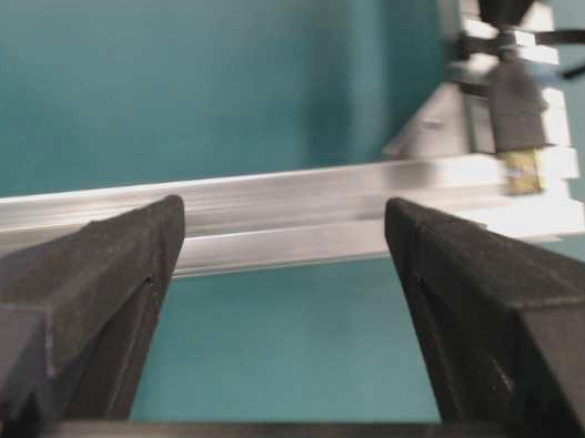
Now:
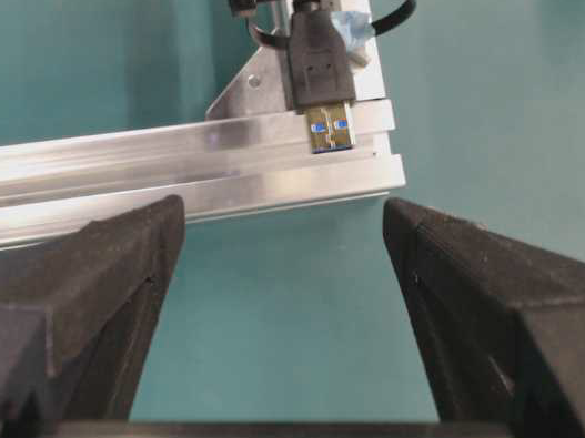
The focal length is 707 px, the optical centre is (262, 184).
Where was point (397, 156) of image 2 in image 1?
[579, 202]
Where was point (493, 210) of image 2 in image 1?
out of view
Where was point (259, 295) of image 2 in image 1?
hidden
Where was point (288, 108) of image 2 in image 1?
[470, 151]
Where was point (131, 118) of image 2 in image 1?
[305, 157]
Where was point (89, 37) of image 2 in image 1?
[268, 78]
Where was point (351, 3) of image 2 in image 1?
[535, 52]
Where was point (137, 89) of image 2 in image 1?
[311, 129]
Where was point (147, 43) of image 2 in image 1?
[322, 85]
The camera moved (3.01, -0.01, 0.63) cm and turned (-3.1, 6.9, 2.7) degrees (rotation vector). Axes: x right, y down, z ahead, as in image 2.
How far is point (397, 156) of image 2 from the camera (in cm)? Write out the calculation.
Match in image 1: (579, 202)
Lens distortion: small
With the camera's turn undone = (579, 202) rotated by (3.1, -6.9, -2.7) degrees = (481, 151)
Disparity in x = 481 - 397 = 84 px
Pixels from centre = 481 - 262 = 219 px
Depth = (focal length * move right - pixels from centre * move ahead) / disparity = (707 * 3.01 - 219 * 0.63) / 84 = (2128.07 - 137.97) / 84 = 1990.1 / 84 = 23.7 cm
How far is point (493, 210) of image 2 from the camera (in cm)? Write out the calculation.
Match in image 1: out of view, so can't triangulate
Depth ≈ 26.1 cm
